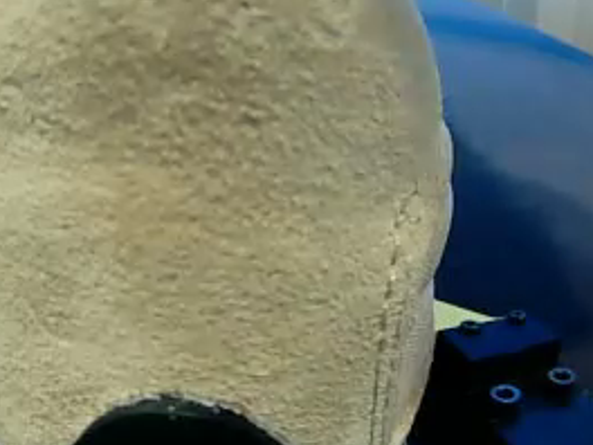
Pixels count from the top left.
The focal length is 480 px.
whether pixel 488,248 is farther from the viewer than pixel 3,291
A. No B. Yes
B. Yes

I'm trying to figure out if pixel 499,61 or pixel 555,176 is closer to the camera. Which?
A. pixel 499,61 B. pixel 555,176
B. pixel 555,176

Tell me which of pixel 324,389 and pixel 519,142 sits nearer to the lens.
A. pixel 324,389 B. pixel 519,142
A. pixel 324,389

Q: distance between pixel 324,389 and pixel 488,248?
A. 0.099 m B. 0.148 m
B. 0.148 m

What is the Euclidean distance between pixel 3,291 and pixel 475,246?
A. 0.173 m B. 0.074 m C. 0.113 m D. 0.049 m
A. 0.173 m

